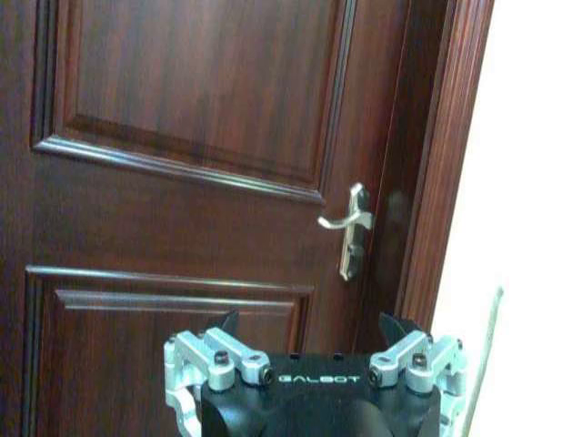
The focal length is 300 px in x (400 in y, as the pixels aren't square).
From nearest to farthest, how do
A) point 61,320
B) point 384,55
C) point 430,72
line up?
point 61,320
point 430,72
point 384,55

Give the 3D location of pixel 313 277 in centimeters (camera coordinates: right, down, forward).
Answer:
(3.6, 7.8, 55.5)

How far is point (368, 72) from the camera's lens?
539 millimetres

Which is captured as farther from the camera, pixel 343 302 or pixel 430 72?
pixel 343 302

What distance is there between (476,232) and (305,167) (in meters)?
0.346

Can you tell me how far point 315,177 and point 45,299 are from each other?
0.426m

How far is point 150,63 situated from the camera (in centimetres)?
41.6

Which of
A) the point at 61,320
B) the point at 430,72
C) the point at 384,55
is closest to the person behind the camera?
the point at 61,320

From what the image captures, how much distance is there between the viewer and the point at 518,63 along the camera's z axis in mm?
544

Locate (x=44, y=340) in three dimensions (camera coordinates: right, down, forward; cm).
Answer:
(-35.4, 12.6, 41.8)

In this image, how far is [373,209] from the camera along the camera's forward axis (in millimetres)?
575

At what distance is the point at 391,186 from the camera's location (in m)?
0.548

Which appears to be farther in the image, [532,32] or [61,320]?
[532,32]

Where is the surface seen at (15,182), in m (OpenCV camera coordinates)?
(-0.360, -0.038, 0.381)

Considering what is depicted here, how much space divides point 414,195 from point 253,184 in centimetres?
27.3

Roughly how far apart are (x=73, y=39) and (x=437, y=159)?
54.2cm

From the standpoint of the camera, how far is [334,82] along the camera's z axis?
20.40 inches

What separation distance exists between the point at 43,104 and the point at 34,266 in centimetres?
16.3

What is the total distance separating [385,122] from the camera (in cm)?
56.5

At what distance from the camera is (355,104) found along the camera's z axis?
1.766 feet

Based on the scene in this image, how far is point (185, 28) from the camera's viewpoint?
42.6cm

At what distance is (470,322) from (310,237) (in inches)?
14.15
